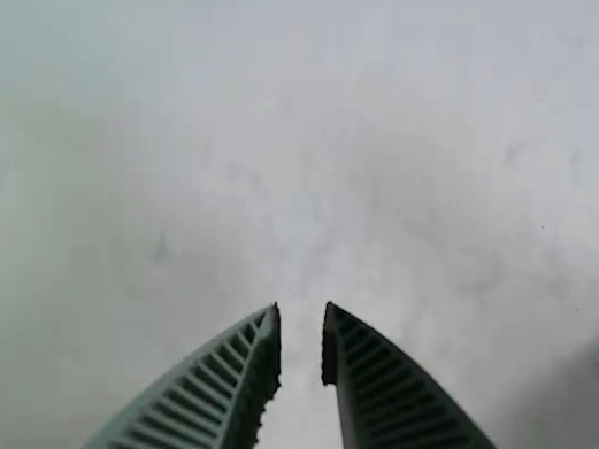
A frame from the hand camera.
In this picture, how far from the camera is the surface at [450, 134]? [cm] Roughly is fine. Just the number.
19
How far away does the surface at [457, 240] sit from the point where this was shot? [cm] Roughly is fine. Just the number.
18
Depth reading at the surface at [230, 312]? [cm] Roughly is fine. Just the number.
18
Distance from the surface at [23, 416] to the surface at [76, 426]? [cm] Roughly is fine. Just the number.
2
